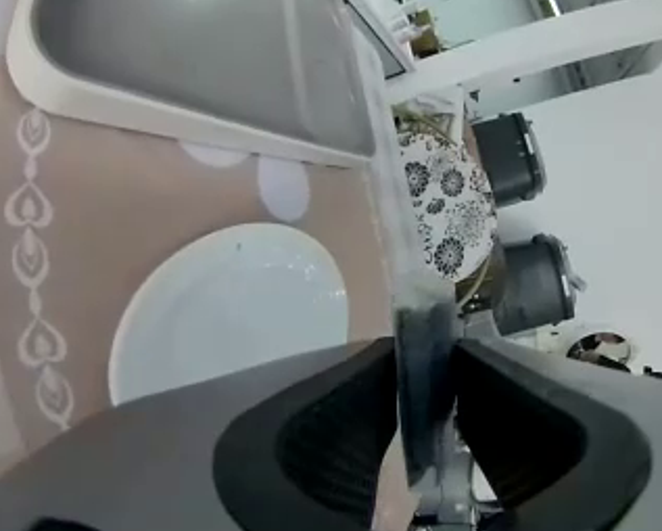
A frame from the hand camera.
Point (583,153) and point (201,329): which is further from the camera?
Point (583,153)
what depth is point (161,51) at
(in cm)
14.2 cm
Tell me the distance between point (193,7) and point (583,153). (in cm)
257.2 cm
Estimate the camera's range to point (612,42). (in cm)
98.0 cm
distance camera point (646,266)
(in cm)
165.0 cm
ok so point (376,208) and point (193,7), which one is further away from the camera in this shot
Point (376,208)
